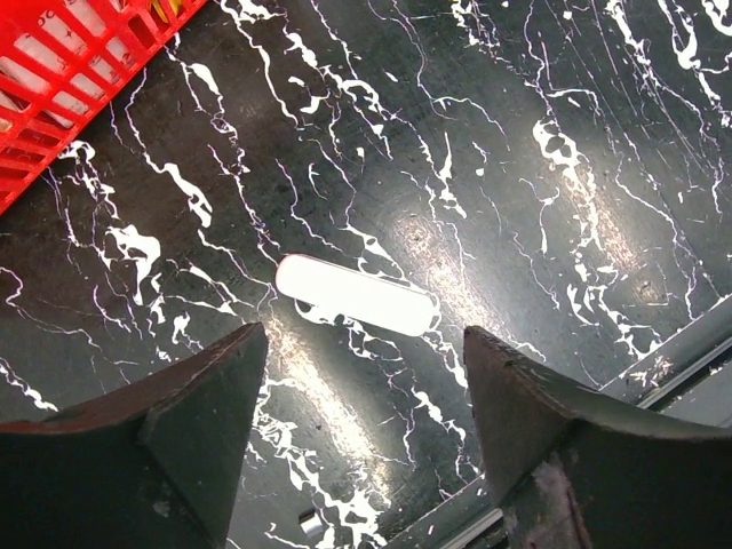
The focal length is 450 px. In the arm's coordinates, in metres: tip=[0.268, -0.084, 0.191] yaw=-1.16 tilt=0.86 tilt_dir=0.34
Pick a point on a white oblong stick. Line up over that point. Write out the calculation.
White oblong stick: pixel (367, 297)
Where the gripper would land: (347, 307)
Offset right in the image ≈ 0.013 m
Offset up in the image ≈ 0.006 m
Image right, in the arm's axes = (cos(yaw), sin(yaw)) = (cos(-1.16), sin(-1.16)) = (0.399, -0.917)
Image up, in the arm's axes = (-sin(yaw), cos(yaw)) = (0.917, 0.399)
Move = offset right · image right + offset up · image up = 0.013 · (0.399, -0.917) + 0.006 · (0.917, 0.399) = (0.011, -0.010) m
Target = tip + move = (0.268, -0.084) + (0.011, -0.010) = (0.279, -0.094) m
Distance to move = √(0.011² + (-0.010)²) = 0.015 m
Lined up before the move (within 0.02 m)? 0.015 < 0.02, so yes
